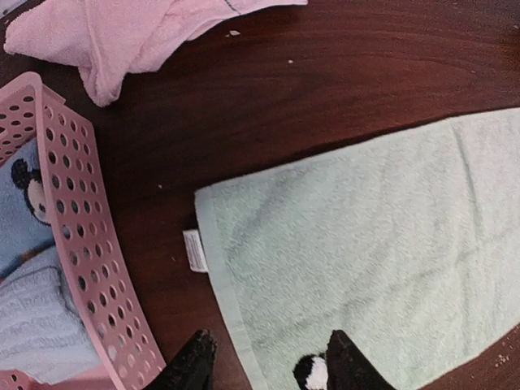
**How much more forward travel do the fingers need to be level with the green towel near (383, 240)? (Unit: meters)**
0.115

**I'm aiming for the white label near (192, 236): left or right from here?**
left

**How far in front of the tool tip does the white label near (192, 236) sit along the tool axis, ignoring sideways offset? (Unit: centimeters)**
10.5

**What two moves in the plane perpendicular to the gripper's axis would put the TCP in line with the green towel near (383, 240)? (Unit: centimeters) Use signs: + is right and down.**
(9.3, 2.6)

